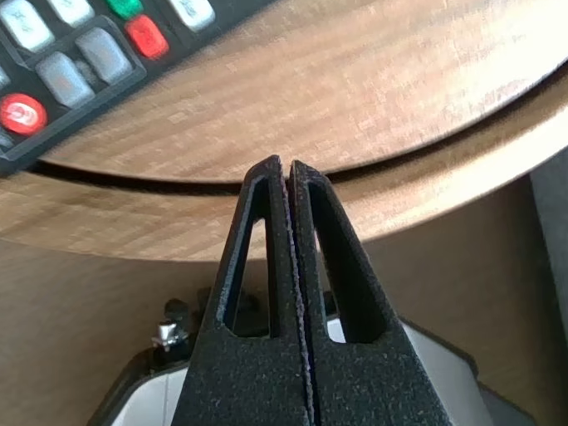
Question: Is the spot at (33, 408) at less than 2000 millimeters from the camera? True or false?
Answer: True

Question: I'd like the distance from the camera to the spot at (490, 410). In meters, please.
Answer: About 0.609 meters

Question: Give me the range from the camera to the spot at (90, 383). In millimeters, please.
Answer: About 731 millimeters

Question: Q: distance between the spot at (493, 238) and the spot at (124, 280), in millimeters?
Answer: About 570 millimeters

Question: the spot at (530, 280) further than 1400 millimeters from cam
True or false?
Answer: False

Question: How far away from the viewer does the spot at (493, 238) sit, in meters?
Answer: About 0.875 meters

